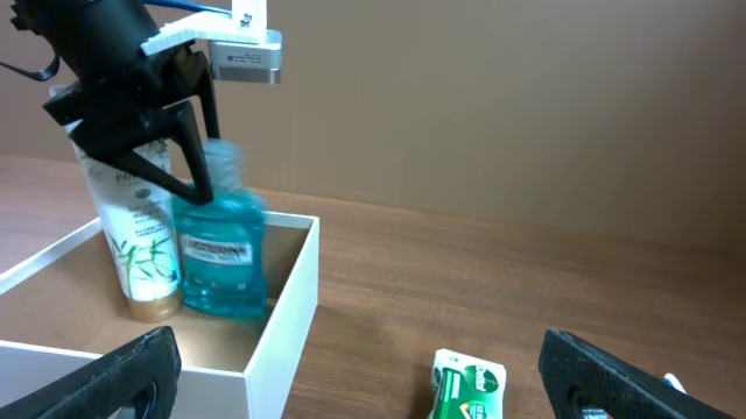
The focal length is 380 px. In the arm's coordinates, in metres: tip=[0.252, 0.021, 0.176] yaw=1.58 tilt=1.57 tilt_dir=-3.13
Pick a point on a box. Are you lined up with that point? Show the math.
Box: at (68, 321)
Going straight down, the gripper lands: below the image
Offset right in the image ≈ -0.232 m
Offset up in the image ≈ 0.163 m
Image right, in the arm's axes = (cos(yaw), sin(yaw)) = (cos(1.58), sin(1.58)) = (-0.009, 1.000)
Image up, in the arm's axes = (-sin(yaw), cos(yaw)) = (-1.000, -0.009)
Move = offset right × image right + offset up × image up = -0.232 × (-0.009, 1.000) + 0.163 × (-1.000, -0.009) = (-0.161, -0.233) m
New position = tip + move = (0.252, 0.021) + (-0.161, -0.233) = (0.091, -0.212) m
Length of the move = √((-0.161)² + (-0.233)²) = 0.283 m
Lined up (within 0.02 m)? 0.283 ≥ 0.02, so no
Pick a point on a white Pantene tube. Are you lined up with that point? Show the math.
White Pantene tube: at (133, 203)
Going straight down, the gripper lands: below the image
Offset right in the image ≈ -0.186 m
Offset up in the image ≈ 0.204 m
Image right, in the arm's axes = (cos(yaw), sin(yaw)) = (cos(1.58), sin(1.58)) = (-0.009, 1.000)
Image up, in the arm's axes = (-sin(yaw), cos(yaw)) = (-1.000, -0.009)
Move = offset right × image right + offset up × image up = -0.186 × (-0.009, 1.000) + 0.204 × (-1.000, -0.009) = (-0.202, -0.188) m
New position = tip + move = (0.252, 0.021) + (-0.202, -0.188) = (0.050, -0.167) m
Length of the move = √((-0.202)² + (-0.188)²) = 0.276 m
Lined up (within 0.02 m)? 0.276 ≥ 0.02, so no
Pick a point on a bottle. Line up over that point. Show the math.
Bottle: at (222, 225)
Going straight down, the gripper lands: below the image
Offset right in the image ≈ -0.116 m
Offset up in the image ≈ 0.203 m
Image right, in the arm's axes = (cos(yaw), sin(yaw)) = (cos(1.58), sin(1.58)) = (-0.009, 1.000)
Image up, in the arm's axes = (-sin(yaw), cos(yaw)) = (-1.000, -0.009)
Move = offset right × image right + offset up × image up = -0.116 × (-0.009, 1.000) + 0.203 × (-1.000, -0.009) = (-0.202, -0.118) m
New position = tip + move = (0.252, 0.021) + (-0.202, -0.118) = (0.050, -0.097) m
Length of the move = √((-0.202)² + (-0.118)²) = 0.234 m
Lined up before the move (within 0.02 m)? 0.234 ≥ 0.02, so no
